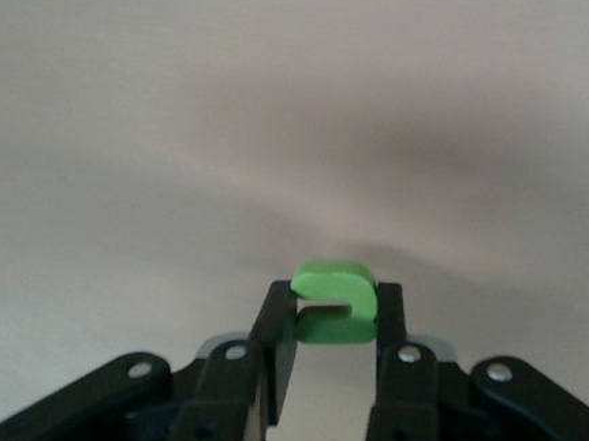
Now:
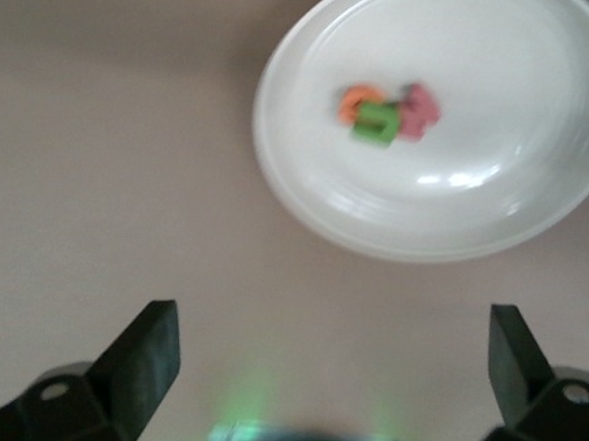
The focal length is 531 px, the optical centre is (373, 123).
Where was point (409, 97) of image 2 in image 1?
out of view
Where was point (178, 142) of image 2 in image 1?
[535, 323]
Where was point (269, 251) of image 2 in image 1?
out of view
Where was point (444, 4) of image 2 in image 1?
out of view
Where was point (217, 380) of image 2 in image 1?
out of view
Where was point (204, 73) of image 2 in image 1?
out of view
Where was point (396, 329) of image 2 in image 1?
out of view
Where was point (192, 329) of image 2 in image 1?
out of view
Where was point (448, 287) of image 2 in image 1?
out of view
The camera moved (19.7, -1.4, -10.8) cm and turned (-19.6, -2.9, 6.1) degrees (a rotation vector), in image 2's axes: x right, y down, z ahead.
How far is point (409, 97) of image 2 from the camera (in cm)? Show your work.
Same point in image 1: out of view, so can't triangulate
Depth ≈ 29.7 cm
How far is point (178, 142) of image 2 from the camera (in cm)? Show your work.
Same point in image 1: (535, 323)
Lens distortion: small
With the camera's turn undone = (535, 323) rotated by (19.6, 2.9, -6.1) degrees = (564, 116)
Shift in x = 564 - 178 = 386 px
Pixels from centre = 564 - 373 = 191 px
Depth = (focal length * move right - pixels from centre * move ahead) / shift = (531 * 19.7 - 191 * (-10.8)) / 386 = (10460.7 - (-2062.8)) / 386 = 12523.5 / 386 = 32.4 cm
